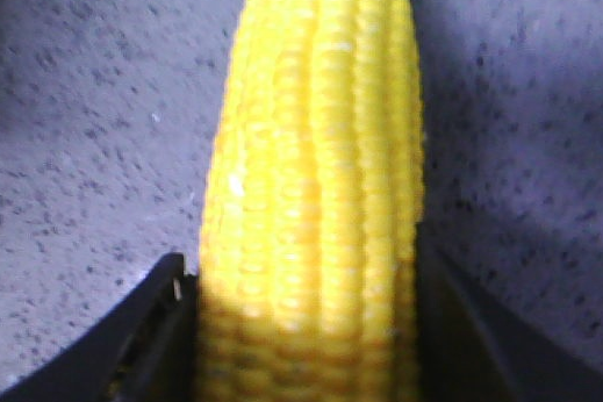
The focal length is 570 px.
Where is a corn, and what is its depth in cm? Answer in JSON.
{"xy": [308, 330], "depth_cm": 8.9}
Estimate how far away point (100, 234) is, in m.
0.17
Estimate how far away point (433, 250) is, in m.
0.10
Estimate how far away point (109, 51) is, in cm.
18.3
